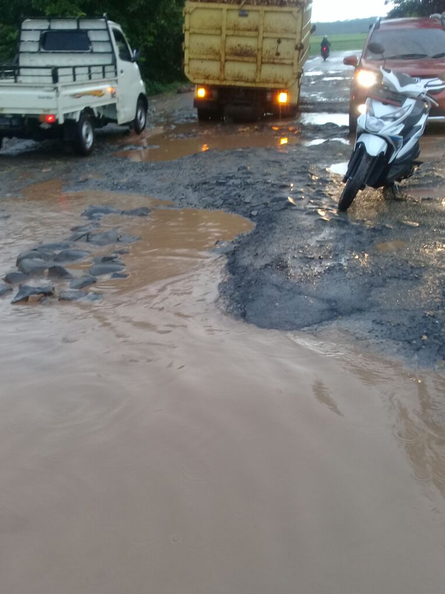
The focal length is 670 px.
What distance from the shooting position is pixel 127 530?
2.41m

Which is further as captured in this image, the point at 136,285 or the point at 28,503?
the point at 136,285

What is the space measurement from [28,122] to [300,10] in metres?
6.07

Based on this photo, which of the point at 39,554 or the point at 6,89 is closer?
the point at 39,554

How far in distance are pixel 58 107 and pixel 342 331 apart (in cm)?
644

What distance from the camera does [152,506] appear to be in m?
2.53

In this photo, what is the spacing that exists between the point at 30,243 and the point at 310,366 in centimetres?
317

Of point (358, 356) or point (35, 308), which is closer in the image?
point (358, 356)

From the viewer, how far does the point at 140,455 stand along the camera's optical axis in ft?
9.26

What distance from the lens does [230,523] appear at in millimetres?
2451

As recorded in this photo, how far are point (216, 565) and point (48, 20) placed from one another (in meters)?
11.6

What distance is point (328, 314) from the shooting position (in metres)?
4.16

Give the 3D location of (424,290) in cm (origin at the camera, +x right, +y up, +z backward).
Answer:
(132, 4, -440)

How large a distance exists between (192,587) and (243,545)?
26 cm

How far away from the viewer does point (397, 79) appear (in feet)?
22.5

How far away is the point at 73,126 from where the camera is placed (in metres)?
9.53

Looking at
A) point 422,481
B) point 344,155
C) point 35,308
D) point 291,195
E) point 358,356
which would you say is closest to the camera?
point 422,481

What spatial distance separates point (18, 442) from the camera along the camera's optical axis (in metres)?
2.95

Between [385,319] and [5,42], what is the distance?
1748 cm

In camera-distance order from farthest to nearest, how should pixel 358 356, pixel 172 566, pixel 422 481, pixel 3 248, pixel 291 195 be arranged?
pixel 291 195
pixel 3 248
pixel 358 356
pixel 422 481
pixel 172 566

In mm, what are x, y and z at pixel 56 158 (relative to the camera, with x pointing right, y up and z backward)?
(-2458, 2045, -9963)

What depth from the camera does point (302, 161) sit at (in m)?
8.70

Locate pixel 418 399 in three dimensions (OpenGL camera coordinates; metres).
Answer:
(0.94, -0.49, -3.23)
